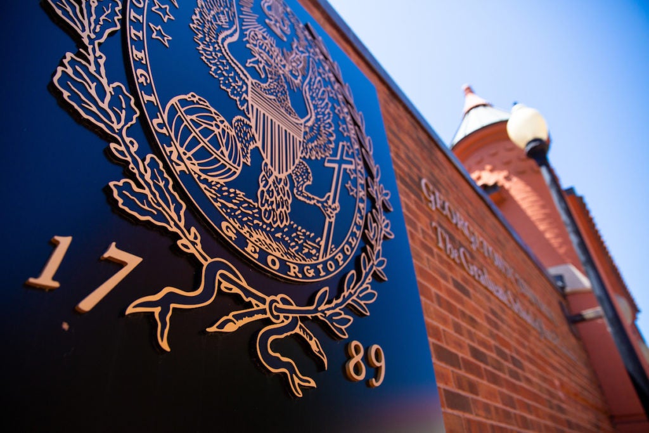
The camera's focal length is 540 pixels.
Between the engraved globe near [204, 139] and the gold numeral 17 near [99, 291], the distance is 0.5 metres.
